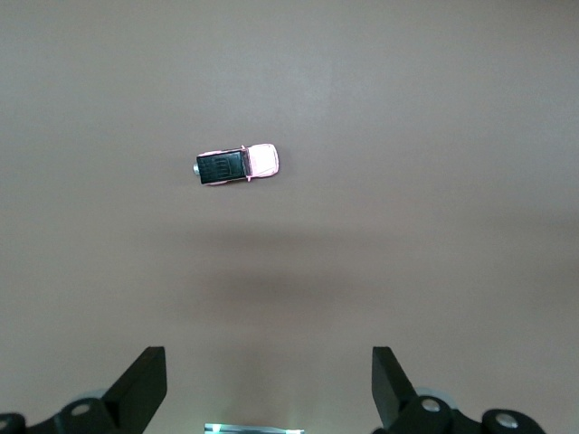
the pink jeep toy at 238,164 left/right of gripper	left
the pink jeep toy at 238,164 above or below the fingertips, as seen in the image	above
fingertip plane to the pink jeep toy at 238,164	391 millimeters
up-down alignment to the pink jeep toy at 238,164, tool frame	up: 117 millimeters
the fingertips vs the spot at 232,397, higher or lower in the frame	higher
